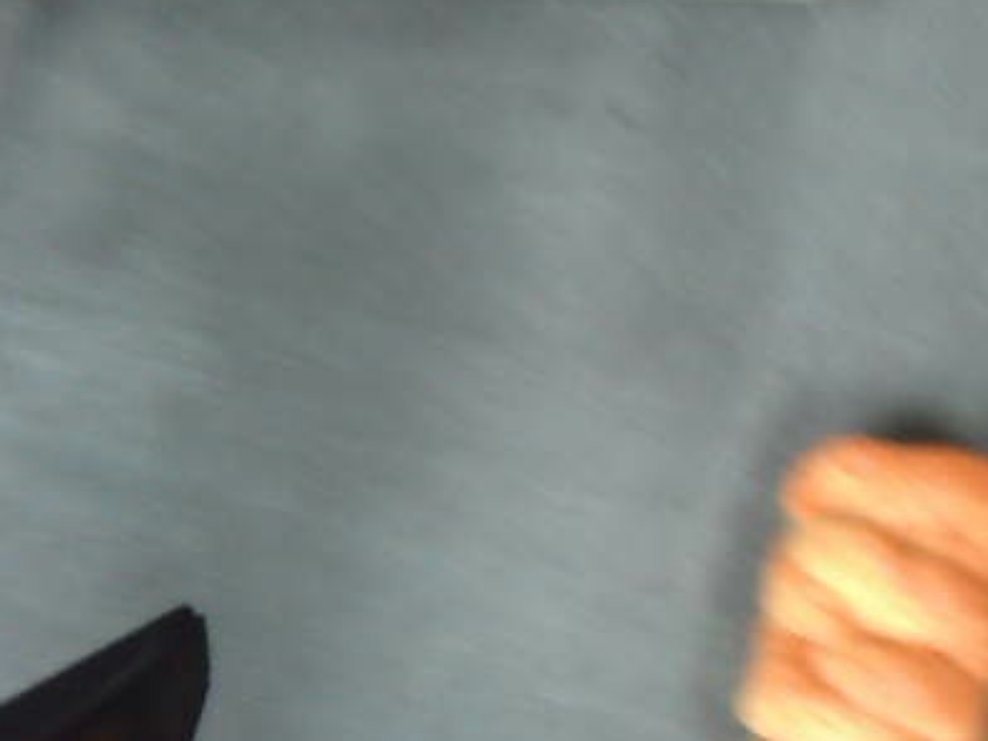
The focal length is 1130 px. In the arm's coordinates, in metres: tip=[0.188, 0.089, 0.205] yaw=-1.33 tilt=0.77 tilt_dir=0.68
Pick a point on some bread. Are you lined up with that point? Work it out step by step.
Bread: pixel (883, 671)
Spot straight below the gripper: (851, 689)
Gap right in the image: about 0.007 m
Gap up in the image: about 0.004 m
Image right, in the arm's axes = (cos(yaw), sin(yaw)) = (cos(-1.33), sin(-1.33)) = (0.238, -0.971)
Image up, in the arm's axes = (-sin(yaw), cos(yaw)) = (0.971, 0.238)
Move = gap right * image right + gap up * image up = 0.007 * (0.238, -0.971) + 0.004 * (0.971, 0.238) = (0.006, -0.006) m
New position = tip + move = (0.188, 0.089) + (0.006, -0.006) = (0.194, 0.083) m
Distance to move = sqrt(0.006^2 + (-0.006)^2) = 0.008 m
Lined up (within 0.02 m)? 0.008 < 0.02, so yes
